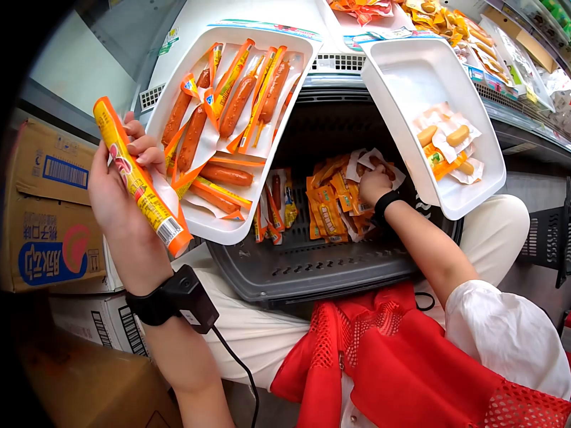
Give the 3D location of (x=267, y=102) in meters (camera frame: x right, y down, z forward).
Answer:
(-0.033, -0.164, 0.295)

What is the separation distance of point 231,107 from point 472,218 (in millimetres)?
476

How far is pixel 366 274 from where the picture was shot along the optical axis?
34.6 cm

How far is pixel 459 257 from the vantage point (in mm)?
230

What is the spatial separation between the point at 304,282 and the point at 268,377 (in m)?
0.18

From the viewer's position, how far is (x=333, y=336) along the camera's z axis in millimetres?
282

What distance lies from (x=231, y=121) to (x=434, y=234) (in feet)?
1.15

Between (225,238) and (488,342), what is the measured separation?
1.005 feet

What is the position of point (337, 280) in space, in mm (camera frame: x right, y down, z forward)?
(85, 111, 348)

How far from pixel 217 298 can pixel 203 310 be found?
0.602 ft

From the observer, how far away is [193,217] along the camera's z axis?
1.091ft

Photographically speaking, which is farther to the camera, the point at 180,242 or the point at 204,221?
the point at 204,221

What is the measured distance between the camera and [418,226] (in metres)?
0.30

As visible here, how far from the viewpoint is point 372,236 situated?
2.081ft

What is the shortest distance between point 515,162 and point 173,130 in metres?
1.69

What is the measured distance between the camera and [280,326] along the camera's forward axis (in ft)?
1.11

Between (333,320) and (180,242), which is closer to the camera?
(180,242)

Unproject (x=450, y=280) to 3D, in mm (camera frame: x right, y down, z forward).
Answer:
(220, 88, 225)

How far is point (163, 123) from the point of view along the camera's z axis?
0.972 ft

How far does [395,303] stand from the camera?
321mm
